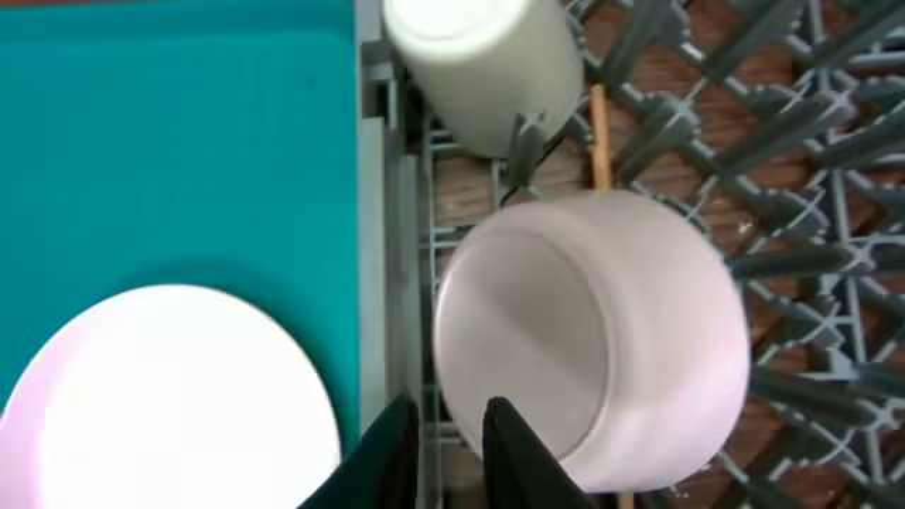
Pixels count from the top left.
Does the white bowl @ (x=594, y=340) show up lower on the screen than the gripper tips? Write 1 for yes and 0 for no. 0
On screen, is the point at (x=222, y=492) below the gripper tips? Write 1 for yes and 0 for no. 1
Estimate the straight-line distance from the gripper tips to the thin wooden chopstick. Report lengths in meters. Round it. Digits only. 0.18
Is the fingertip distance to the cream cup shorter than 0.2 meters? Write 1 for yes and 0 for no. 1
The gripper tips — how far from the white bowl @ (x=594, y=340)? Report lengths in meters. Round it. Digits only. 0.06
